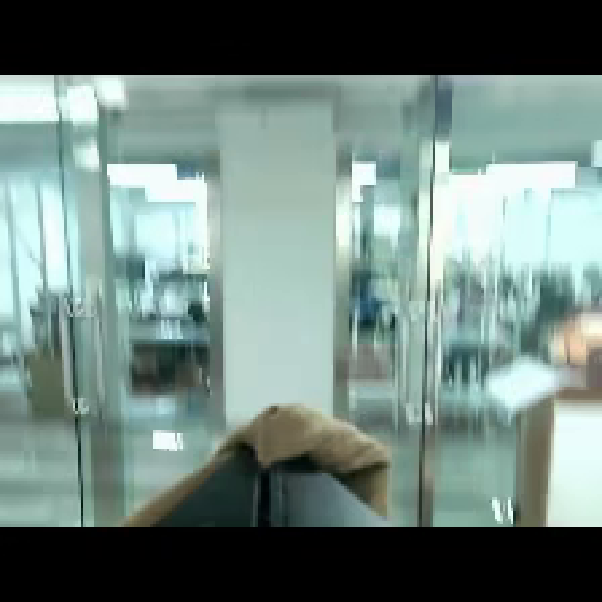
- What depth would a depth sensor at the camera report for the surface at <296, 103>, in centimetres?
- ~171 centimeters
